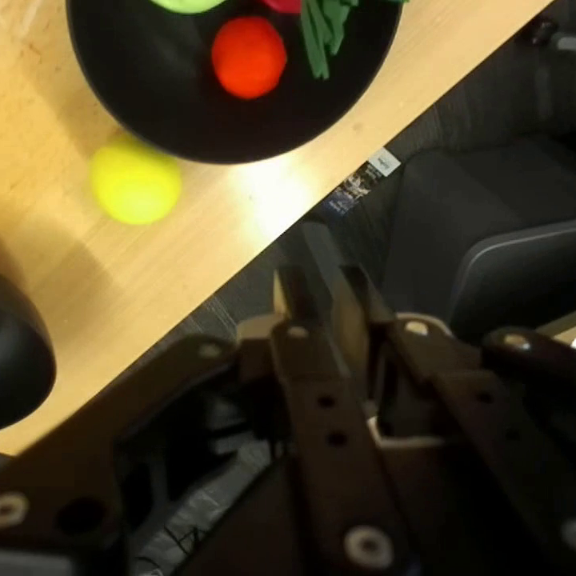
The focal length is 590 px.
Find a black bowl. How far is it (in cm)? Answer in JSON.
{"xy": [208, 140], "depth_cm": 35.2}
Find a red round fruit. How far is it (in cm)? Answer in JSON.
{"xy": [248, 58], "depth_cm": 33.2}
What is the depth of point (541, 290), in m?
1.303
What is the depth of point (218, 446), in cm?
11.9
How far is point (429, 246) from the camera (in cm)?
138.8
